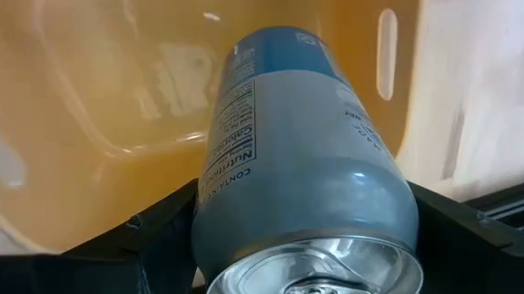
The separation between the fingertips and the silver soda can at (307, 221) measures 43 mm.
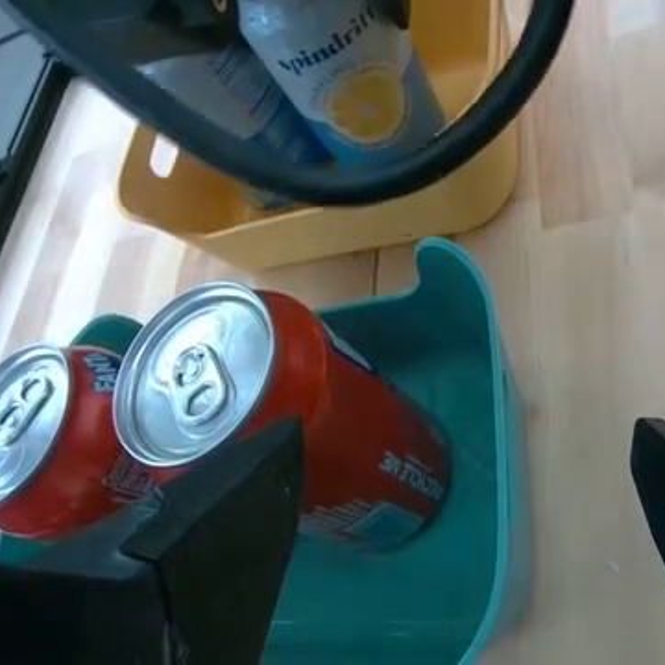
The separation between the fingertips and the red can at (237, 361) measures 76 mm.
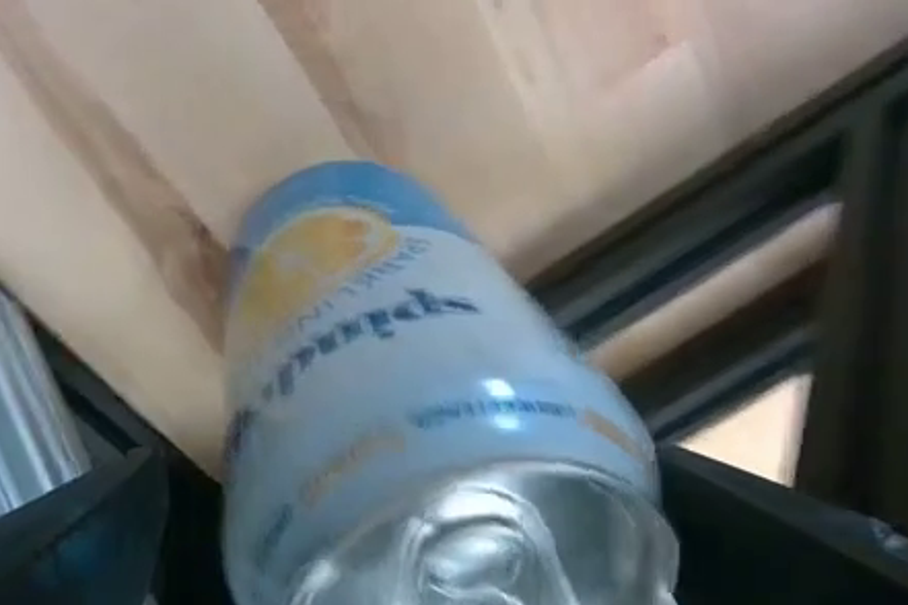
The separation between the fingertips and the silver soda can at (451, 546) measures 17 mm.
